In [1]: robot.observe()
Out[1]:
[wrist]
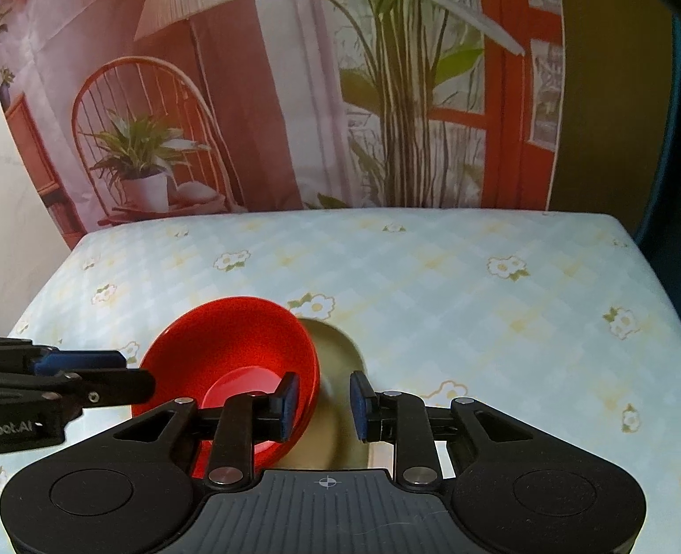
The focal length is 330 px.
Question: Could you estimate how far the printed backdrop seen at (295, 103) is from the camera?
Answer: 43.1 centimetres

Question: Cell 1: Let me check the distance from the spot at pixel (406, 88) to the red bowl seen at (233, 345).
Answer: 37.6 centimetres

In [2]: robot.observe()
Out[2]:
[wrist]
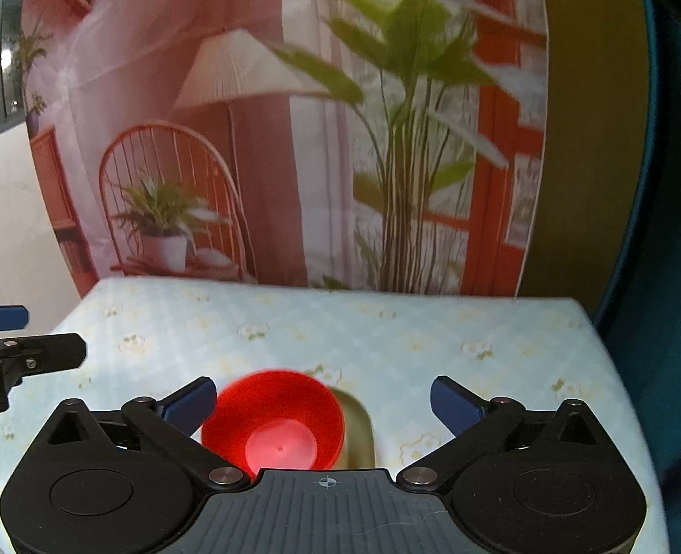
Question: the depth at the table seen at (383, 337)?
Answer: 44.8 centimetres

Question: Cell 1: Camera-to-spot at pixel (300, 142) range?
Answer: 47.5 centimetres

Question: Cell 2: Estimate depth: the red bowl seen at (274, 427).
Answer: 28.5 centimetres

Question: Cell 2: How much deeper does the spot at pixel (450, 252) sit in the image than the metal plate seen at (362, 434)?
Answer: 24.9 centimetres

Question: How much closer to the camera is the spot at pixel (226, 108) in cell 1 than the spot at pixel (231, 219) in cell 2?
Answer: 16.0 centimetres

